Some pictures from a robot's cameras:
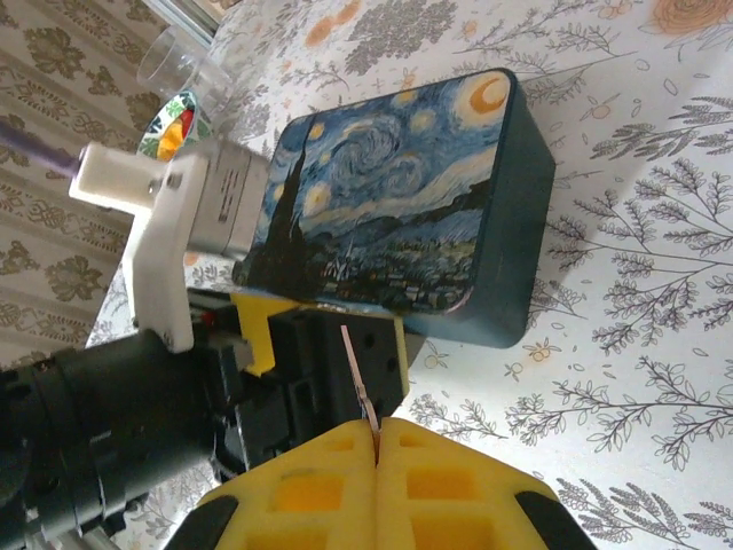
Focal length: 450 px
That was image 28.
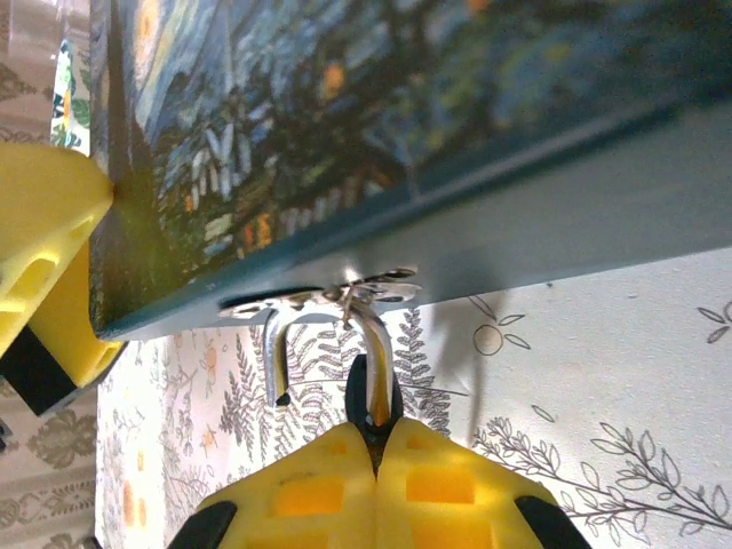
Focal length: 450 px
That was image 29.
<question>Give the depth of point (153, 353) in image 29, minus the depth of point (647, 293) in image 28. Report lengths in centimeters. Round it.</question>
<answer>12 cm</answer>
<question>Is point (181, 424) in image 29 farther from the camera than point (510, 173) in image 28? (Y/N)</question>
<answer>Y</answer>
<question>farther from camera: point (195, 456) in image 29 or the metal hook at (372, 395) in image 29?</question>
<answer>point (195, 456) in image 29</answer>
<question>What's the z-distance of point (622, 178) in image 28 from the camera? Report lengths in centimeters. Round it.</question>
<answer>24 cm</answer>
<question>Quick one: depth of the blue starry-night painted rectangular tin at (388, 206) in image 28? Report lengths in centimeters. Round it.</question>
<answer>23 cm</answer>
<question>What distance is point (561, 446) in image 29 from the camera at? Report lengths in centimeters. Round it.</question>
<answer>10 cm</answer>
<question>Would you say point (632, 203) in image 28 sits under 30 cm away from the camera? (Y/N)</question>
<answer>Y</answer>
